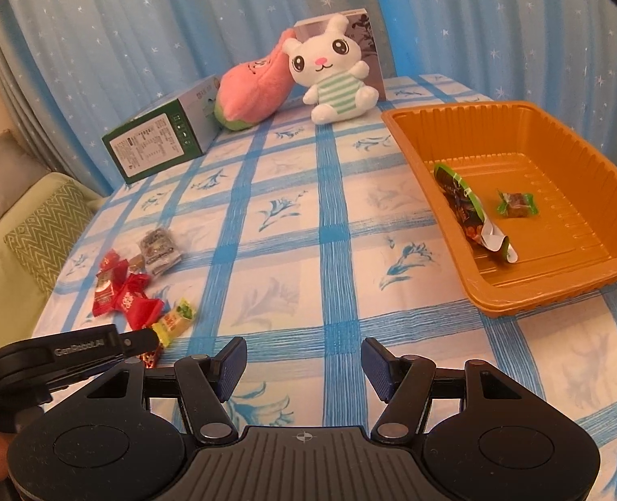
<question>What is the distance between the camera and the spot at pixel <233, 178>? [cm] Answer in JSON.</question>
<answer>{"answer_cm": 42.7}</answer>
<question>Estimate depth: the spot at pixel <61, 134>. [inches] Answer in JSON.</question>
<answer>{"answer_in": 38.6}</answer>
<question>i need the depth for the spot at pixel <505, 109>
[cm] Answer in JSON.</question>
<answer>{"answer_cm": 29.0}</answer>
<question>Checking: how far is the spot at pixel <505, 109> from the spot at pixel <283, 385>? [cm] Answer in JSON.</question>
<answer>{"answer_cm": 39.2}</answer>
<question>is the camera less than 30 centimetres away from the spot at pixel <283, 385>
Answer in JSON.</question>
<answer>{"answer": true}</answer>
